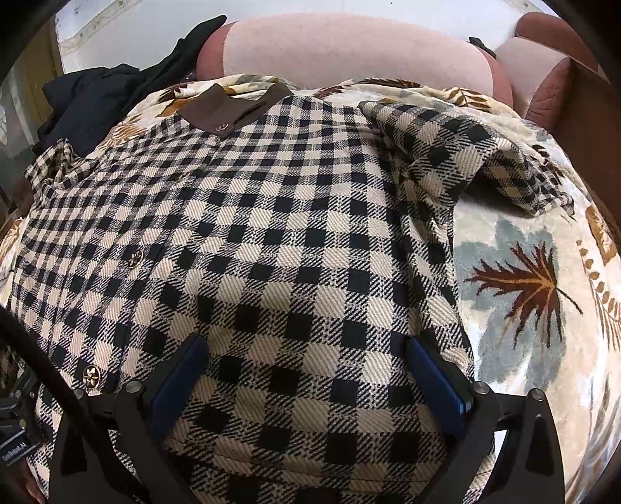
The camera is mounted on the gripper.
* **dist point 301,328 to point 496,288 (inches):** 4.9
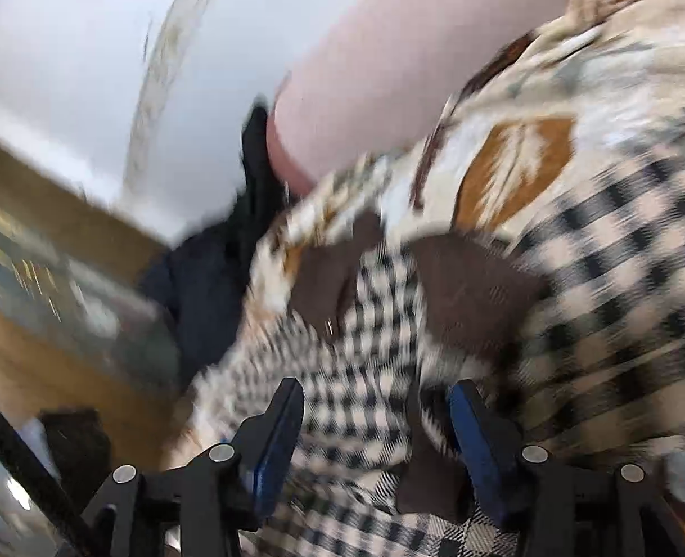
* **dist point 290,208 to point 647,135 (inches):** 24.6
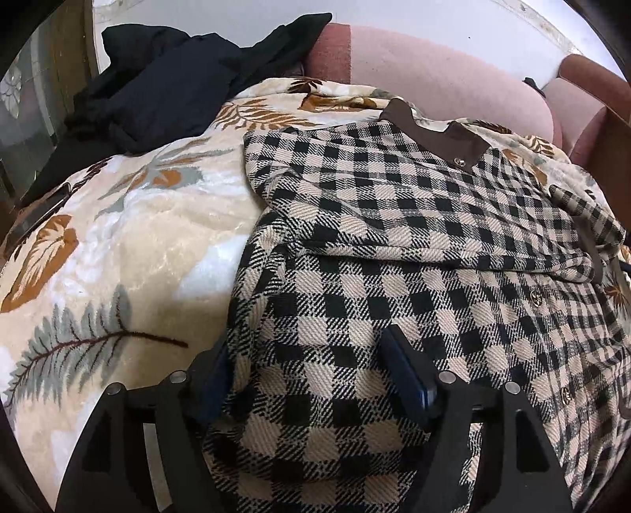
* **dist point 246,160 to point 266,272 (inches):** 4.9
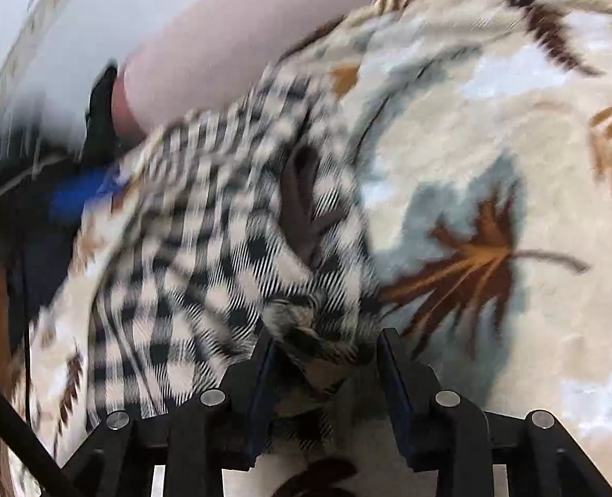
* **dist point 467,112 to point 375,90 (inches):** 4.4
